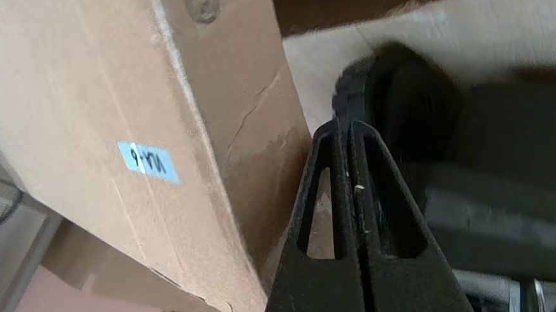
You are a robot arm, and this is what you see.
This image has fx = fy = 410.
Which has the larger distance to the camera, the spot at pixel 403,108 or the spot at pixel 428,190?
The spot at pixel 403,108

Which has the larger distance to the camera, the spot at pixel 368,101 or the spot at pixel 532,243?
The spot at pixel 368,101

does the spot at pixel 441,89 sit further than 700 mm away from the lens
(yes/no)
No

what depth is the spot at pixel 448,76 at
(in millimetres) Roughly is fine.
483 mm

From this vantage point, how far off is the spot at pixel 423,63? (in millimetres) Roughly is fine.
474 mm

